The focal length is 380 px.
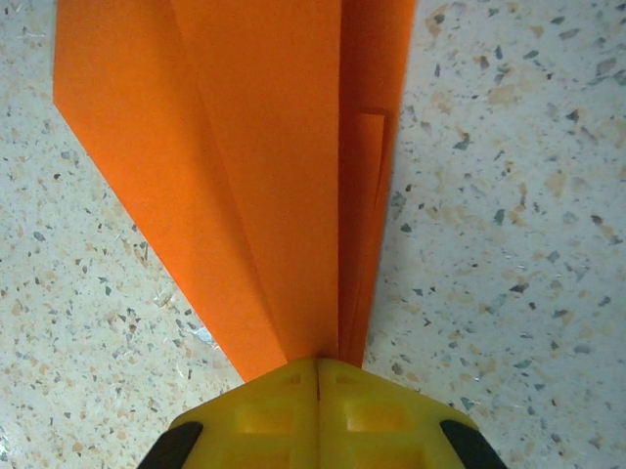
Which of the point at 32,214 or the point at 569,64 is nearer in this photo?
the point at 569,64

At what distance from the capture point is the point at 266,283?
0.307 ft

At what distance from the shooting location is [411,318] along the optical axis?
0.086 meters

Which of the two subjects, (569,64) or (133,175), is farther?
(133,175)

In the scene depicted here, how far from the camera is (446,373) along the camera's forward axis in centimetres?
8.5

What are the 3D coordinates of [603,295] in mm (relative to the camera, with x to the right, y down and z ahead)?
(57, 11, 75)

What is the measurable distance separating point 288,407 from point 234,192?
0.050 meters

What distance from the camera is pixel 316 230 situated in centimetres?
8.7

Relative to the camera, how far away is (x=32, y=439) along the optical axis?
0.413ft

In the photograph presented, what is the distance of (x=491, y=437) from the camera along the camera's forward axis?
0.084m

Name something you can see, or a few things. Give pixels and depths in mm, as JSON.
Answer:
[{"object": "folded orange paper", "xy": [255, 147], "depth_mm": 89}]

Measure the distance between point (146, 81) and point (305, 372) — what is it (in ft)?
0.270

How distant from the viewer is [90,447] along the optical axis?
119 mm

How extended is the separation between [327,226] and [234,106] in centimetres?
3.6

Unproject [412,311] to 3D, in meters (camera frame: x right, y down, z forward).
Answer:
(0.022, 0.016, 0.086)

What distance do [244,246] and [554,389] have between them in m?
0.076

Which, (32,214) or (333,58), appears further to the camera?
(32,214)

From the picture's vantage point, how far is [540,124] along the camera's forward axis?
0.246 ft
